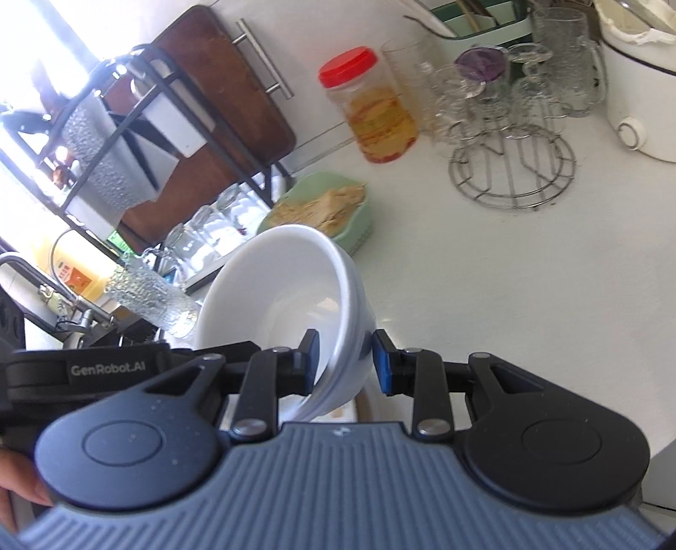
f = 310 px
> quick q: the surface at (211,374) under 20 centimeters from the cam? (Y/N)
Y
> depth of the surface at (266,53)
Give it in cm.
37.6 centimeters
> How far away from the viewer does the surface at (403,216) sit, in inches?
15.2 inches
